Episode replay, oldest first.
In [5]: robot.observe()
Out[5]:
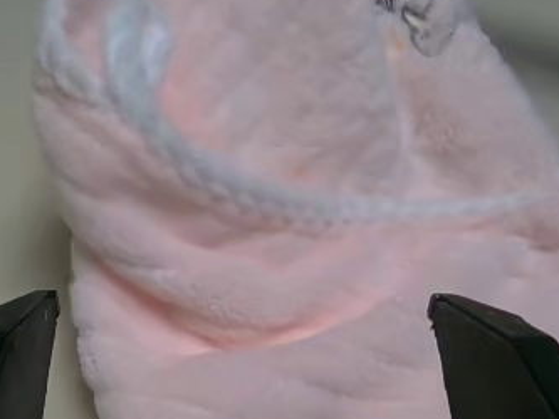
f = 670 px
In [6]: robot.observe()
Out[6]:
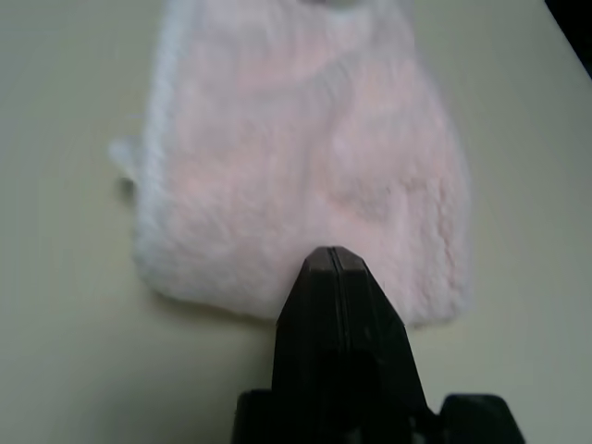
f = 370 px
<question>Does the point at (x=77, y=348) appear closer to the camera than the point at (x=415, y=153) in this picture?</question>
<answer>Yes.</answer>
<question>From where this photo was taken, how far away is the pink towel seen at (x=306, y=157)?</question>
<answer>17.9 centimetres.</answer>
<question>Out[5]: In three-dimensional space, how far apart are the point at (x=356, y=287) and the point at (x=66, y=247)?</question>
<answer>10.0 centimetres.</answer>
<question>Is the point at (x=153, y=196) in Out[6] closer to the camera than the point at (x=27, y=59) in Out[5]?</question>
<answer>Yes.</answer>
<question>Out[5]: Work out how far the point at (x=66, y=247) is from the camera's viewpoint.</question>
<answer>22.6 centimetres.</answer>
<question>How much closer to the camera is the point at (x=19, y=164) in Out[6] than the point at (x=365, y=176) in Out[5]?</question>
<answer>5.8 centimetres.</answer>
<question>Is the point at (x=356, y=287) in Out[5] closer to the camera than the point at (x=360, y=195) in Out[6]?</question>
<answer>No.</answer>
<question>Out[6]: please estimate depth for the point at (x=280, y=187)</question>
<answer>17.0 centimetres.</answer>
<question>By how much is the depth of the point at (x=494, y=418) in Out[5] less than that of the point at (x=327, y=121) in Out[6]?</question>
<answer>9.0 centimetres.</answer>
